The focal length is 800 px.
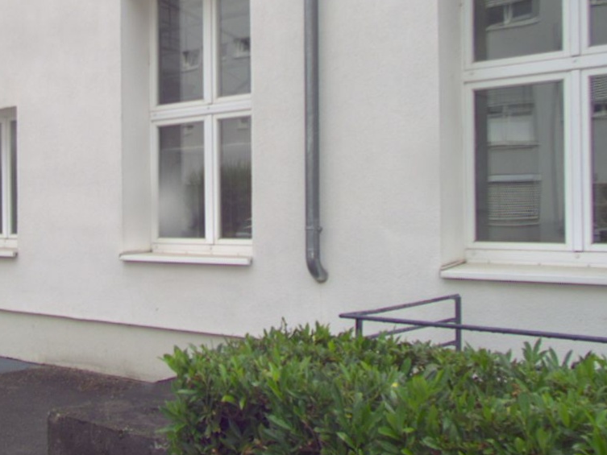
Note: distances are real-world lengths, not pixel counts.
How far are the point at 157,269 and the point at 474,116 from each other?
2.70 metres

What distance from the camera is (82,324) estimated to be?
708cm

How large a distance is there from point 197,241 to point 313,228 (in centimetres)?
209

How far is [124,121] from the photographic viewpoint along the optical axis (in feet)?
22.5

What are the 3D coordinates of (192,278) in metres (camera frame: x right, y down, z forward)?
(-0.89, 0.40, 6.48)

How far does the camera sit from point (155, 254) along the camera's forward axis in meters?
7.12

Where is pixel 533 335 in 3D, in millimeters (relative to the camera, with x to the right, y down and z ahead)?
(1281, 603, 5143)

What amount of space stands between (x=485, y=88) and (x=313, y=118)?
1128 millimetres

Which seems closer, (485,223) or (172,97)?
(485,223)

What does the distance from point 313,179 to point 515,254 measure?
1.34 meters

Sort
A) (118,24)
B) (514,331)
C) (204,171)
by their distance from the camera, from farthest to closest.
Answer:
(204,171), (118,24), (514,331)

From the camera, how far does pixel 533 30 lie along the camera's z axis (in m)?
7.80

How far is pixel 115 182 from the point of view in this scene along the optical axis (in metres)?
6.86

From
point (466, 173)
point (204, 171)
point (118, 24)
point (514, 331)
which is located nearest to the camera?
point (514, 331)

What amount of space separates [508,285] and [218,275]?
6.99ft

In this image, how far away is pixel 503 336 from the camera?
5.23m

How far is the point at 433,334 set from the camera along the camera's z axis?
5.56 m

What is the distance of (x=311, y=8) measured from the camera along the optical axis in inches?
230

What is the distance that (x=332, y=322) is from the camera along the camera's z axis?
583cm

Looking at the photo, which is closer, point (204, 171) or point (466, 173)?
point (466, 173)

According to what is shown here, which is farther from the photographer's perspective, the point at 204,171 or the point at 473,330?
the point at 204,171

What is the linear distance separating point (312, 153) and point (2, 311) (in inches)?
150

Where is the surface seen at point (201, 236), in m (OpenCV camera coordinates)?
(-0.97, 0.09, 7.77)
